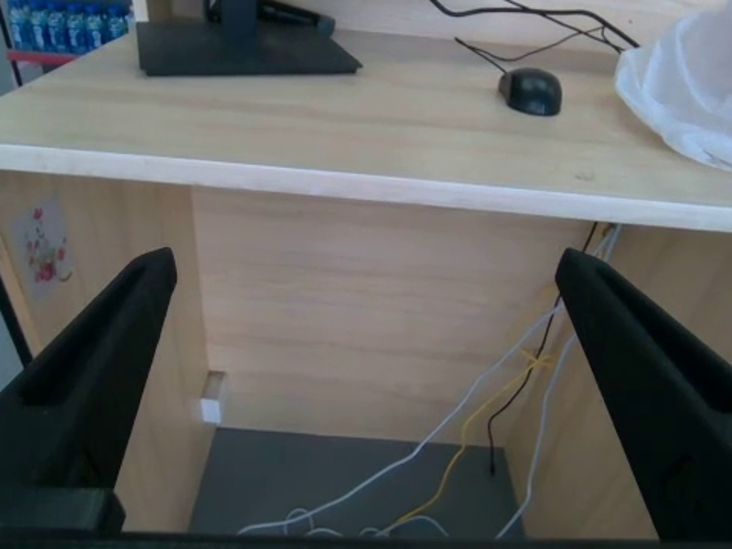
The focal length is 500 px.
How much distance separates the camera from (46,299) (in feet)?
1.460

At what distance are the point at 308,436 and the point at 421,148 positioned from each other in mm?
982

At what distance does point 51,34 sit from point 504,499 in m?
1.963

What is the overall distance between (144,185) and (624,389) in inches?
25.40

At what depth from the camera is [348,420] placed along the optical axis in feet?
4.013

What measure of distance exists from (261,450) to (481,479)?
52.8 cm

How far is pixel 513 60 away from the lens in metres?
0.654

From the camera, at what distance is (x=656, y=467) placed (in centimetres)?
9.5

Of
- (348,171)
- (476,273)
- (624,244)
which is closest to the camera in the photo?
(348,171)

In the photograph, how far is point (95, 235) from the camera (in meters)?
0.520

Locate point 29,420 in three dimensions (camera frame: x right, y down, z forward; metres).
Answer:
(-0.052, 0.022, 0.073)

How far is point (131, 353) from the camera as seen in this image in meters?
0.098

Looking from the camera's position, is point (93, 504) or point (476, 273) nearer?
point (93, 504)

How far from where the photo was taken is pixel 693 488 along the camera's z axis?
3.36 inches

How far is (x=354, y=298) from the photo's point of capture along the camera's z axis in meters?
0.991

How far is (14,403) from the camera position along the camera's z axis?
0.247ft

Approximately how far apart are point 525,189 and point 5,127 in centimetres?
38.0

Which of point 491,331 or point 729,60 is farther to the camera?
point 491,331

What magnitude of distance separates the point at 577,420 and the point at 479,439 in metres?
0.333

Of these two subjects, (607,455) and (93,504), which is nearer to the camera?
(93,504)

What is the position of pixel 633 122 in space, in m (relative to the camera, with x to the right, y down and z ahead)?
(0.257, -0.146, 0.499)

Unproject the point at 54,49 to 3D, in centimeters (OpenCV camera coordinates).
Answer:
(-107.8, -77.9, 165.4)

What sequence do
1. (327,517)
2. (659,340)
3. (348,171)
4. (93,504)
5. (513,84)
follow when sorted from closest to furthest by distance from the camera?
(93,504), (659,340), (348,171), (513,84), (327,517)
